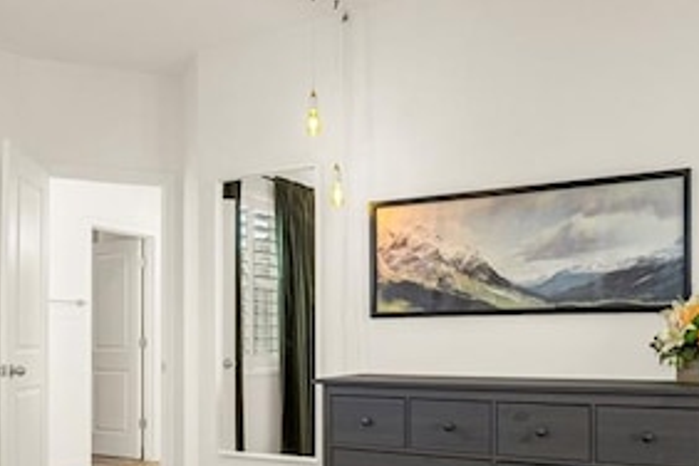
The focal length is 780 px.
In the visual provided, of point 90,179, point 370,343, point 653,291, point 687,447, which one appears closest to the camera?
point 687,447

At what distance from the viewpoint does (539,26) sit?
3665 millimetres

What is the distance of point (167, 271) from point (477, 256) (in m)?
2.03

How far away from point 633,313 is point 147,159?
9.82 ft

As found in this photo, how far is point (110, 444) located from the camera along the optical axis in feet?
23.9

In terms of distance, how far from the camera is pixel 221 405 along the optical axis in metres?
4.31

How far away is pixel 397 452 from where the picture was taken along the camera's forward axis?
315 cm

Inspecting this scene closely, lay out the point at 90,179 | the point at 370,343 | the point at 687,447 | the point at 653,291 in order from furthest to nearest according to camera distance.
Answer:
the point at 90,179 → the point at 370,343 → the point at 653,291 → the point at 687,447

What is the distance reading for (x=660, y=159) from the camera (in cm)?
332

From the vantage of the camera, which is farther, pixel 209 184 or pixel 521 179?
pixel 209 184

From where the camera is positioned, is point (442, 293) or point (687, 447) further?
point (442, 293)

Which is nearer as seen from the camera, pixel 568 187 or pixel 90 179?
pixel 568 187

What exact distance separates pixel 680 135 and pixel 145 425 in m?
5.46

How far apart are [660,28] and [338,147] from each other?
154cm

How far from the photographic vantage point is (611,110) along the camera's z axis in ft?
11.4

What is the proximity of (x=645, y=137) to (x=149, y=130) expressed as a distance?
9.47ft

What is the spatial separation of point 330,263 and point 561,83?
53.6 inches

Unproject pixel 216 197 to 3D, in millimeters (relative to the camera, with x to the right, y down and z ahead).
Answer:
(-754, -189, 4474)

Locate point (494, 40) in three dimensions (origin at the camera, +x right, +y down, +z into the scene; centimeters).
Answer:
(65, -85, 376)

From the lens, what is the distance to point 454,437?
9.96 feet

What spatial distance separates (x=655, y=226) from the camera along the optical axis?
3.27 meters

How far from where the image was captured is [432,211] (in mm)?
3760

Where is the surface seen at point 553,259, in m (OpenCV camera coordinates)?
(0.88, 0.12, 3.45)
